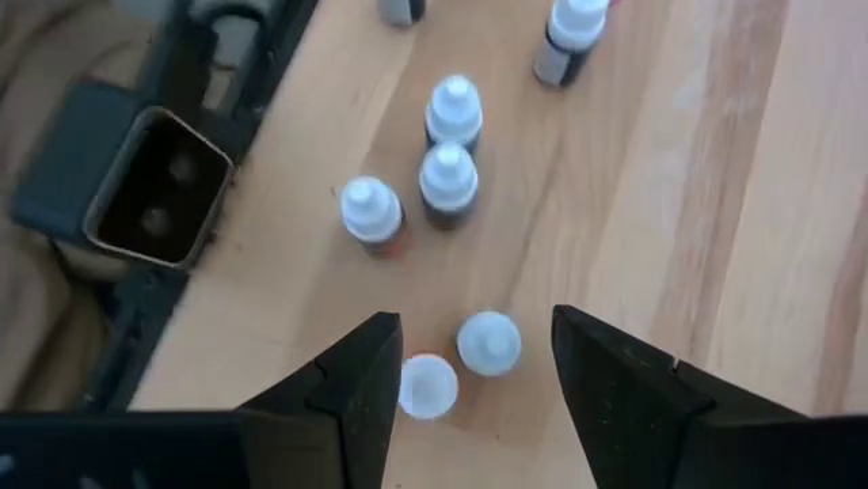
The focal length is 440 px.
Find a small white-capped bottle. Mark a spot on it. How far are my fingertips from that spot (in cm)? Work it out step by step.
Where the fingertips would meet: at (478, 323), depth ≈ 10.9 cm
Small white-capped bottle: at (577, 21), depth ≈ 14.4 cm
Forward = object depth − fingertip depth = 14.4 − 10.9 = 3.5 cm
Right of the fingertips ≈ 3.6 cm
Down from the fingertips ≈ -9.3 cm
Total distance = √(forward² + right² + down²) = √(3.5² + 3.6² + (-9.3)²) = 10.6 cm
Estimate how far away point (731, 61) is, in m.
0.17
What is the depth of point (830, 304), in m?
0.15
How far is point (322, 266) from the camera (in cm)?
16.1
